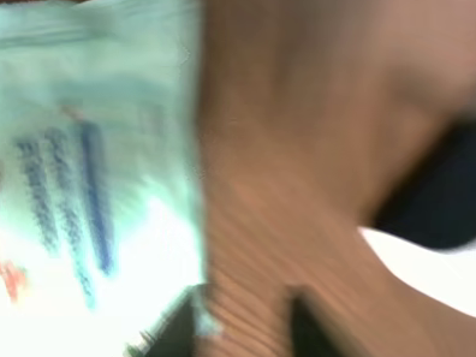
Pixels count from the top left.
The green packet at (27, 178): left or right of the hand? left
